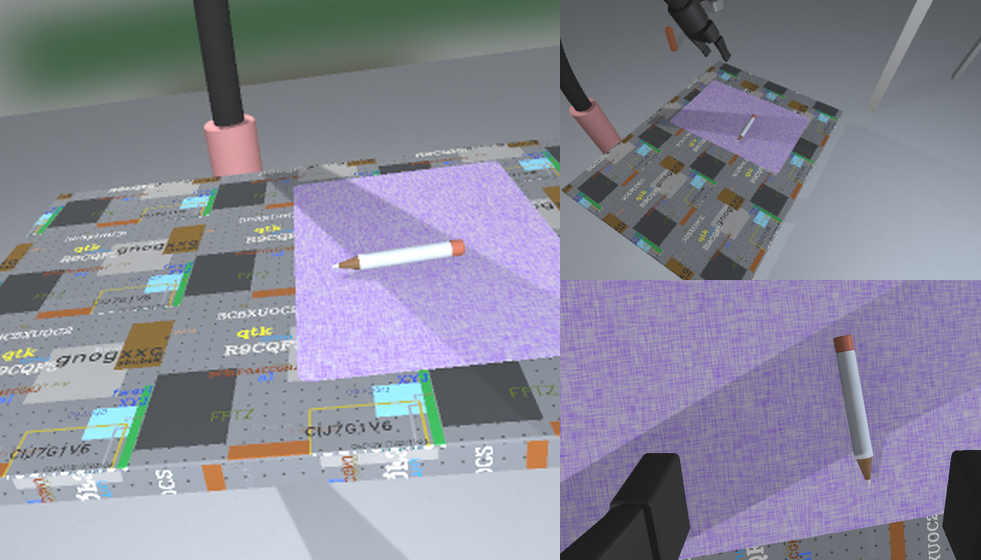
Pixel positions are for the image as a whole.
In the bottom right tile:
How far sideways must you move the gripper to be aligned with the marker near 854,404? Right 3.6 centimetres.
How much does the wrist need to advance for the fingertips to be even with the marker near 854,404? 24.5 centimetres.
